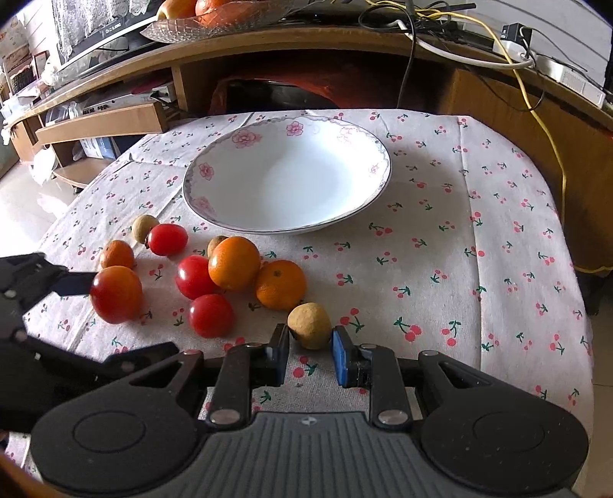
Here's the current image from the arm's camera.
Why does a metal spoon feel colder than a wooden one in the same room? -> Metal conducts heat away from your hand faster than wood does.
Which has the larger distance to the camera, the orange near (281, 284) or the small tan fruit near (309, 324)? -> The orange
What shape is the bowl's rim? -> The bowl's rim is round.
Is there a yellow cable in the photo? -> Yes, on the right.
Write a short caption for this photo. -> A black gripper reaches toward small fruits on a patterned tablecloth.
